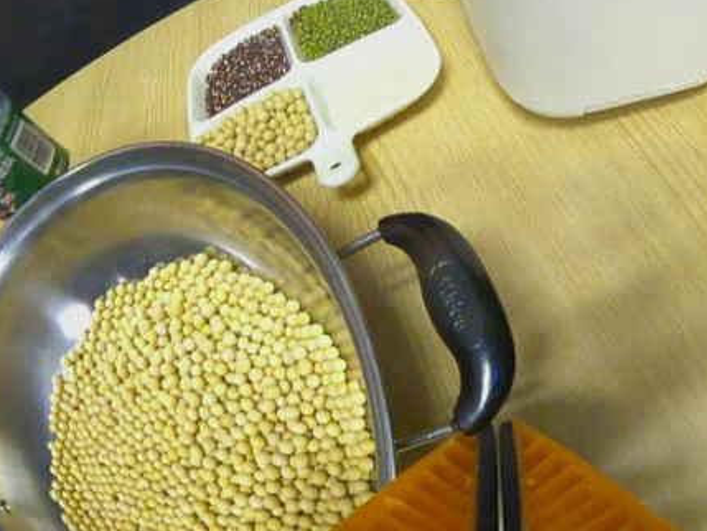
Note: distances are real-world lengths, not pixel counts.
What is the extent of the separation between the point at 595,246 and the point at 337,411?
0.130 metres

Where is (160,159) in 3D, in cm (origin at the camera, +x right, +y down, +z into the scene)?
(-9.2, -5.2, 23.1)

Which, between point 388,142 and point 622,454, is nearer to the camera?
point 622,454

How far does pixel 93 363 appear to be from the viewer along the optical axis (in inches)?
10.55

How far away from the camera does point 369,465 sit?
188mm

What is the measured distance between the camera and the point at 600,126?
0.219m

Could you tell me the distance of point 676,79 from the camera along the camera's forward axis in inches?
7.36

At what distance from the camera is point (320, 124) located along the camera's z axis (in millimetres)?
263

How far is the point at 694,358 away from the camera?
0.543ft

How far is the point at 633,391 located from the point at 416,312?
0.095 meters

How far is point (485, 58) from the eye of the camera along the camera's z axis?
242mm

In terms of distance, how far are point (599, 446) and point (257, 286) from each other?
0.165 meters

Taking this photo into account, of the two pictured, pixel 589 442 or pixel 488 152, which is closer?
pixel 589 442

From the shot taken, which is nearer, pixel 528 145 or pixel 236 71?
pixel 528 145

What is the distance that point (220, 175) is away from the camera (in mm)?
216

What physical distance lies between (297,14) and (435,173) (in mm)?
189

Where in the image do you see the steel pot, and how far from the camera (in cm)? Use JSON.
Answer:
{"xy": [155, 388], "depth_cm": 24.4}

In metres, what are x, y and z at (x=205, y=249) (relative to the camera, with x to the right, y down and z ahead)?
(-0.076, -0.007, 0.262)

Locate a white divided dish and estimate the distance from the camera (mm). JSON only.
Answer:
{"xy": [323, 71], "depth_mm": 286}
